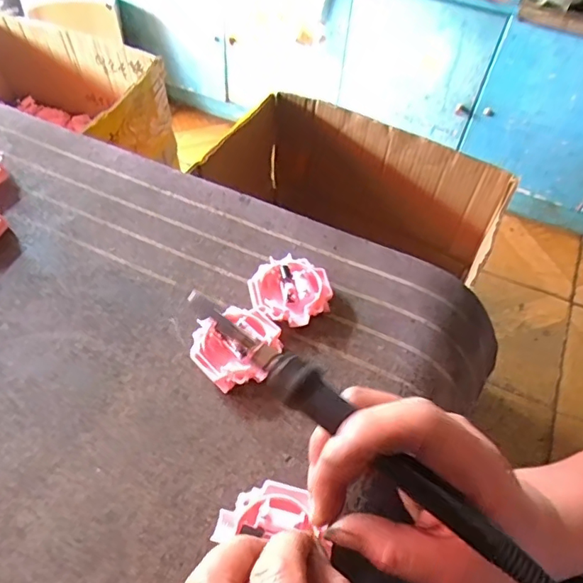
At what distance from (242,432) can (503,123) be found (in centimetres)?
116.1

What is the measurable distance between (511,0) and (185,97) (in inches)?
37.15

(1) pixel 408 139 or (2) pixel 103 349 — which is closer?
(2) pixel 103 349

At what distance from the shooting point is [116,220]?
39.0 cm

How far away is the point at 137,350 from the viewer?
1.057ft

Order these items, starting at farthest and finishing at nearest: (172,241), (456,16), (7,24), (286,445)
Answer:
1. (456,16)
2. (7,24)
3. (172,241)
4. (286,445)

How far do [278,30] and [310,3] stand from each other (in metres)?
0.124

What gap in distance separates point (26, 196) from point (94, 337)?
0.154m

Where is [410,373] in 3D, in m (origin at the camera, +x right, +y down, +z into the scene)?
(0.074, 0.051, 0.318)

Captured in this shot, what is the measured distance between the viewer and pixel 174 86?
1568mm

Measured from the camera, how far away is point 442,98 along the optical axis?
1.207 meters

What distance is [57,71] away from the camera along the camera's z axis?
0.976 metres

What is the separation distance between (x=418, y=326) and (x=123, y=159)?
28.1 cm

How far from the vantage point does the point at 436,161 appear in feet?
2.487

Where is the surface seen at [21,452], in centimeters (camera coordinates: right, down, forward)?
(-14.7, 8.8, 27.9)

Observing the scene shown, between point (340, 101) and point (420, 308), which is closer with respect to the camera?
point (420, 308)

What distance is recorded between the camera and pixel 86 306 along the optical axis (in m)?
0.341

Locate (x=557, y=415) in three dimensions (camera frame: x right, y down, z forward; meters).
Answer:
(0.540, 0.251, 1.039)

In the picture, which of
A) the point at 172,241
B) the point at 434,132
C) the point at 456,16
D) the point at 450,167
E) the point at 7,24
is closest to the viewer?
the point at 172,241

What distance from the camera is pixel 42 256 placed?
36.6cm

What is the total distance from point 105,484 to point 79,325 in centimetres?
10.8

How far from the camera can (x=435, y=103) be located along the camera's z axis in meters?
1.223
